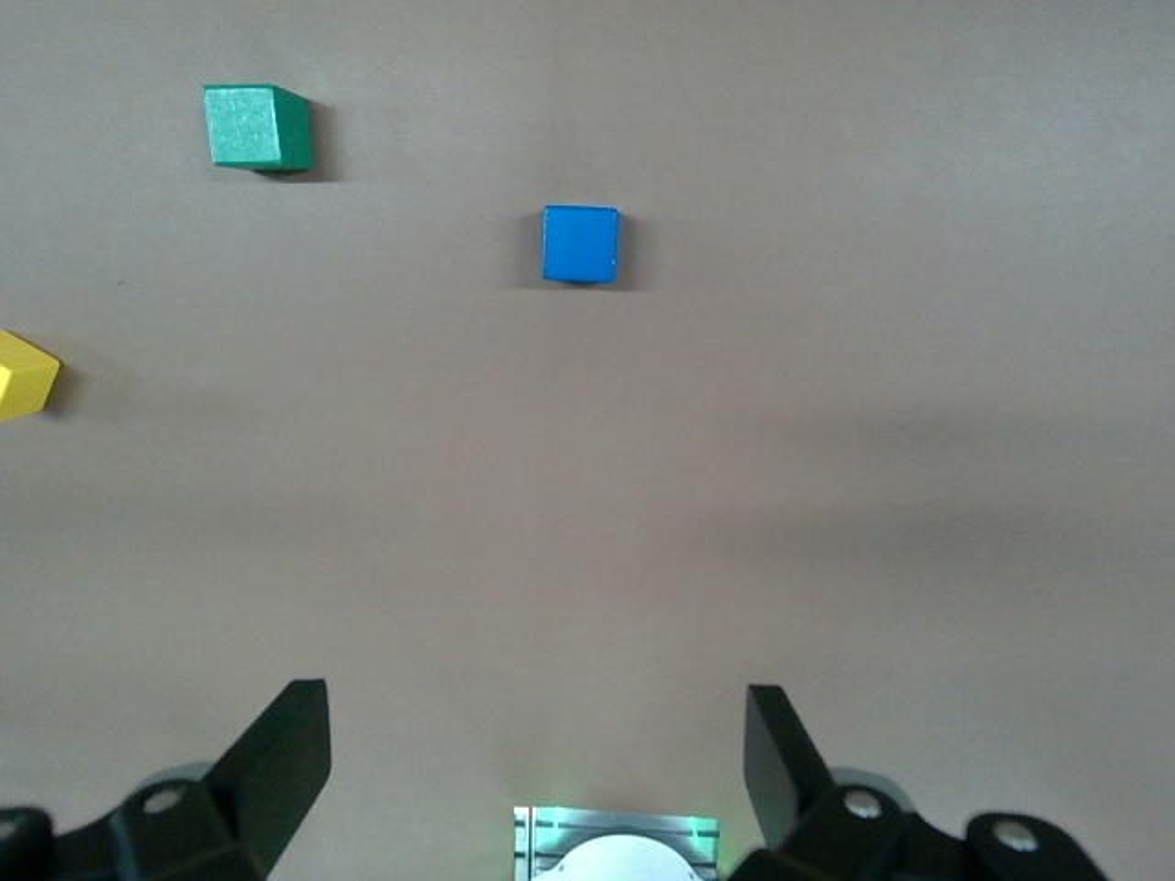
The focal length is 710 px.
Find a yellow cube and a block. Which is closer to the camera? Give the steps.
Yellow cube: pixel (26, 368), depth ≈ 53.0 cm
Block: pixel (259, 123), depth ≈ 46.9 cm
Comparison: 46.9 < 53.0
Closer to the camera: block
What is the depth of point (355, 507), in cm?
59.1
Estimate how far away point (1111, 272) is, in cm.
51.5
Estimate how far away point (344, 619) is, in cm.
62.1
